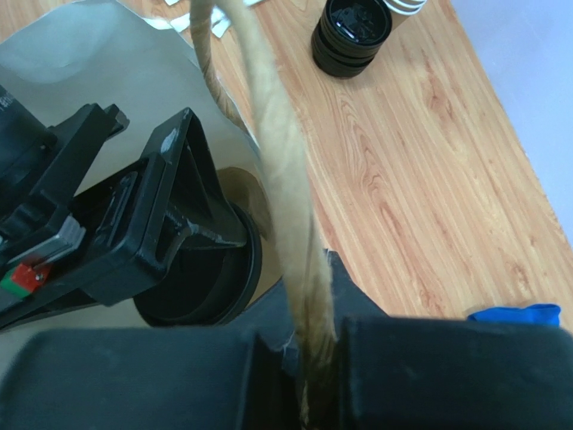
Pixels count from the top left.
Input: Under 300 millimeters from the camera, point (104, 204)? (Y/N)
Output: Y
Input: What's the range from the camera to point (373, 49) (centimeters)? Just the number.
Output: 48.7
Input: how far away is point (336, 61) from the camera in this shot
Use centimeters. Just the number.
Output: 50.8
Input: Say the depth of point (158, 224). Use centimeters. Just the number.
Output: 11.8
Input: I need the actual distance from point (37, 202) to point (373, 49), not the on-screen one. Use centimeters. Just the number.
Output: 46.8
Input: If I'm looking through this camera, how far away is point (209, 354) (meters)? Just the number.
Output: 0.033
